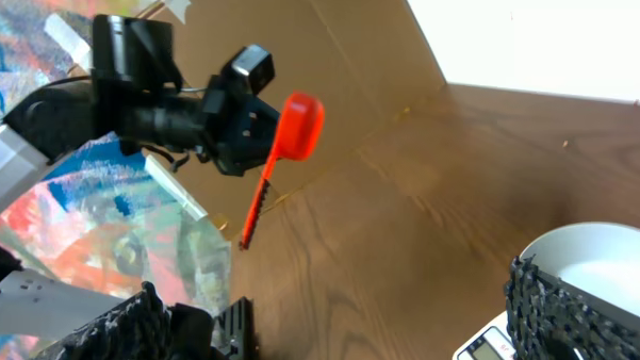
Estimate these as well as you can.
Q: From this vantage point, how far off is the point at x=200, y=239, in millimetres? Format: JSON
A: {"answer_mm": 1039}
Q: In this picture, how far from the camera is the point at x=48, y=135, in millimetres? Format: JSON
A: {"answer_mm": 315}
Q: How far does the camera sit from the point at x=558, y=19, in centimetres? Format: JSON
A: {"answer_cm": 55.3}
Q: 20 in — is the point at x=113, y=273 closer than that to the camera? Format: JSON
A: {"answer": false}
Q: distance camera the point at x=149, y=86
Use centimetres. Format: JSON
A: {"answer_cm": 33.7}
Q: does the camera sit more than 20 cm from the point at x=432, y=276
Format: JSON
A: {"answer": true}
